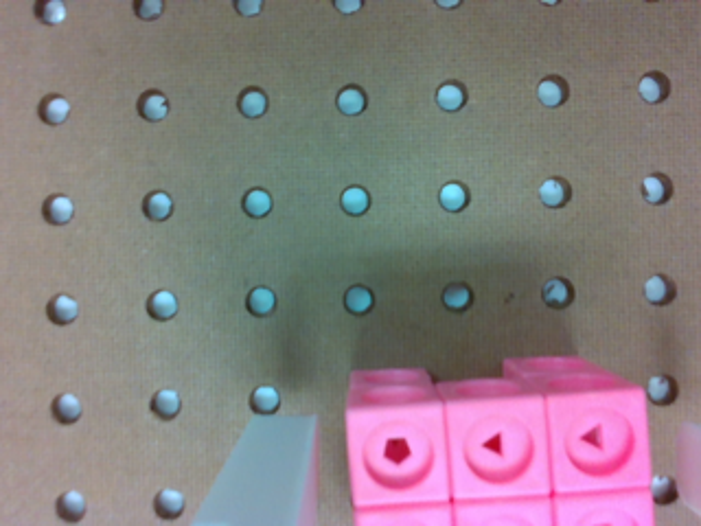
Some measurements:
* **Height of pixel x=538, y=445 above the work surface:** 0.038m
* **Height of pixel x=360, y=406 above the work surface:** 0.035m
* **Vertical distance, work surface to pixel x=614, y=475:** 0.039m
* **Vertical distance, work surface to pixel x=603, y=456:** 0.038m
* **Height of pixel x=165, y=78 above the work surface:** 0.000m
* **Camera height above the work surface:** 0.170m
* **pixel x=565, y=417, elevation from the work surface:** 0.038m
